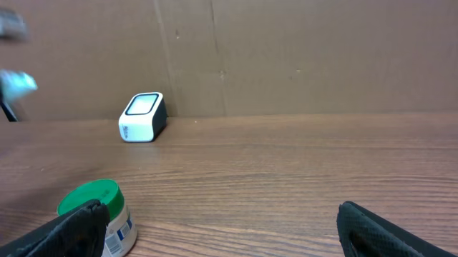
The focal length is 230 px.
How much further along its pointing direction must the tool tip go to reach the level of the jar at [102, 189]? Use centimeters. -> roughly 14.8 cm
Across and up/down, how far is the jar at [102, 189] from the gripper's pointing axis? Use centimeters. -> left: 15.0 cm, down: 11.2 cm
